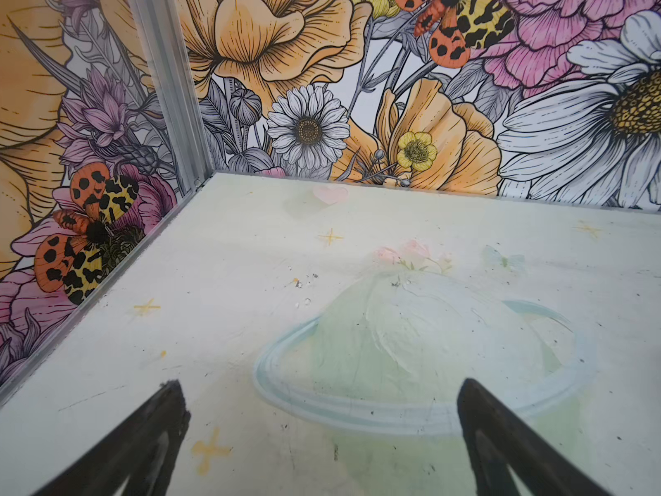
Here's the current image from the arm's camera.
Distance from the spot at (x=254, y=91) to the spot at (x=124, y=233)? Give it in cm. Approx. 26.5 cm.
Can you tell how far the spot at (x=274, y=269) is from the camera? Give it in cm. Approx. 29.9 cm.
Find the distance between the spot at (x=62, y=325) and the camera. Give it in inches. Approx. 11.4 in.
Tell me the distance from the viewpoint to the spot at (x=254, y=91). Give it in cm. Approx. 41.8 cm.
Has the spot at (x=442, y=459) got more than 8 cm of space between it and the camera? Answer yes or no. Yes.
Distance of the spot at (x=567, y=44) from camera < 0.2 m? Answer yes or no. No.
